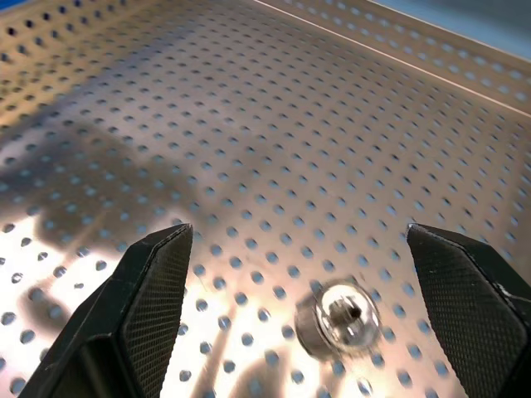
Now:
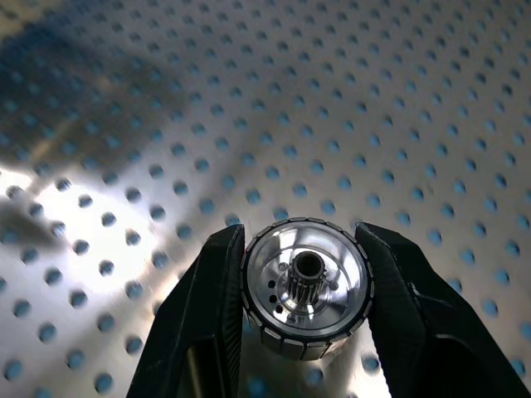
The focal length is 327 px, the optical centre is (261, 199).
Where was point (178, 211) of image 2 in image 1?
hidden
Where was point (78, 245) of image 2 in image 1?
hidden
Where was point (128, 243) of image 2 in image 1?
hidden
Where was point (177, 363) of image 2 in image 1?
on the gripper
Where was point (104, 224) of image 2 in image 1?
hidden
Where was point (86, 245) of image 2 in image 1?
hidden
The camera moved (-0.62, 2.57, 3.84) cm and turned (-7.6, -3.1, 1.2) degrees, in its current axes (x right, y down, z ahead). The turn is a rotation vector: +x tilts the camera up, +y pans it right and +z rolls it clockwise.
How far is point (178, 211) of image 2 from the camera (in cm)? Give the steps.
In image 1: hidden, so can't triangulate
Depth ≈ 14.7 cm
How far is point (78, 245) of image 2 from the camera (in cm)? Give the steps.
In image 1: hidden, so can't triangulate
Depth ≈ 13.8 cm
